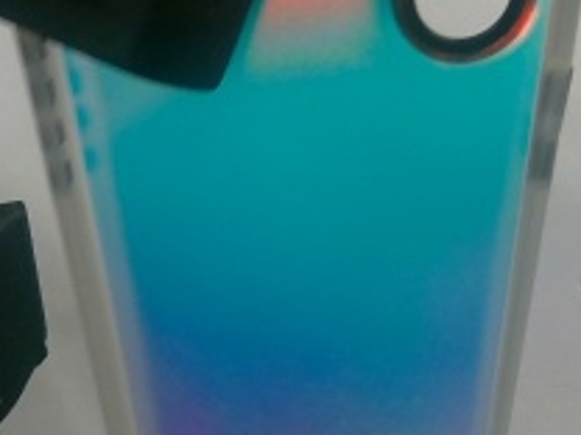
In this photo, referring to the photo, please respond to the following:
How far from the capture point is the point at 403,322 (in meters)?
0.081

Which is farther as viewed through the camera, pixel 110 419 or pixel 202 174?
pixel 110 419

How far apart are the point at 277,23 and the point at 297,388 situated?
5.2cm

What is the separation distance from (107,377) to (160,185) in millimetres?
152

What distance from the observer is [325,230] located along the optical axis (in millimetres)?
76

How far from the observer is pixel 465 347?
8.1 centimetres

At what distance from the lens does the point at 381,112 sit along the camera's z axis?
68 millimetres

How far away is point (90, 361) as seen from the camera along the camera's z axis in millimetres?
211

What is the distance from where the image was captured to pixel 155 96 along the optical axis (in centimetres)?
6.9

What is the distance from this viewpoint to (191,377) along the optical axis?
8.9 centimetres

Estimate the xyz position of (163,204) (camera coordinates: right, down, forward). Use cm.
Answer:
(-1.6, -0.2, 7.5)

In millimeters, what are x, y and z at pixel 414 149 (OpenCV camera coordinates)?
(14, -8, 70)

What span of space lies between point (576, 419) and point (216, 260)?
0.136m

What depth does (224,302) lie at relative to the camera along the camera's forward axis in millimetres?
82

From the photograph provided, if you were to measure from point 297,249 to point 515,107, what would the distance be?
0.101ft

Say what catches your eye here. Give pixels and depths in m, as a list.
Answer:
- case [317,263]: 0.078 m

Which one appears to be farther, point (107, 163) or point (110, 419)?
point (110, 419)
